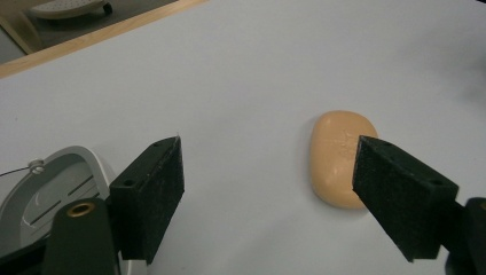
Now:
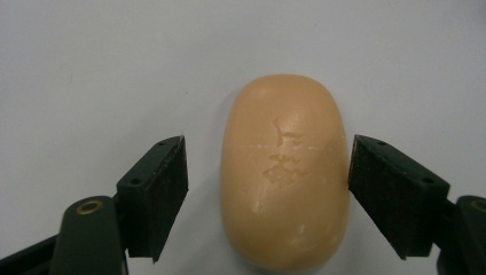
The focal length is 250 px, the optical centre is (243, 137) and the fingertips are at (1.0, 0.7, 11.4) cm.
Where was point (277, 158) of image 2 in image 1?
[345, 147]
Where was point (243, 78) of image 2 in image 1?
[317, 111]
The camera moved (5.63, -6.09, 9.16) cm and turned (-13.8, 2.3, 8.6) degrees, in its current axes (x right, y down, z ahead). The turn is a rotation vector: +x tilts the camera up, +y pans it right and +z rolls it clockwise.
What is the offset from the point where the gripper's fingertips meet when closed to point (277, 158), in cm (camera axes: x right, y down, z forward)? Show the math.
In image 1: (345, 147)
Lens distortion: small
Corrected for the turn = (345, 147) rotated by (13.8, -2.3, -8.6) degrees = (332, 72)
Disparity in y = 72 - 158 = -86 px
Pixels from centre = 72 - 137 = -65 px
Depth = (focal length × move down - pixels from centre × move ahead) / disparity = (250 × (-6.09) - (-65) × 9.16) / (-86) = (-1522.5 - (-595.4)) / (-86) = -927.1 / (-86) = 10.8 cm
Right of the camera = (x - centre x) × depth / focal length = (277 - 243) × 10.8 / 250 = 1.5 cm
Down from the camera = (y - centre y) × depth / focal length = (158 - 137) × 10.8 / 250 = 0.9 cm
Offset = (right, down, depth) - fingertips = (1.5, 0.9, 10.8) - (1.0, 0.7, 11.4) = (0.5, 0.2, -0.6) cm
Between the fingers? yes
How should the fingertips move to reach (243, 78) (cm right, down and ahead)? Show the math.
In image 1: (317, 111)
Lens distortion: small
Corrected for the turn = (317, 111) rotated by (13.8, -2.3, -8.6) degrees = (301, 37)
Disparity in x = 301 - 243 = 58 px
Pixels from centre = 301 - 243 = 58 px
Depth = (focal length × move right - pixels from centre × move ahead) / disparity = (250 × 5.63 - 58 × 9.16) / 58 = (1407.5 - 531.28) / 58 = 876.22 / 58 = 15.1 cm
Right of the camera = (x - centre x) × depth / focal length = (243 - 243) × 15.1 / 250 = 0.0 cm
Down from the camera = (y - centre y) × depth / focal length = (78 - 137) × 15.1 / 250 = -3.6 cm
Offset = (right, down, depth) - fingertips = (0.0, -3.6, 15.1) - (1.0, 0.7, 11.4) = (-1.0, -4.3, 3.7) cm
Between the fingers? no
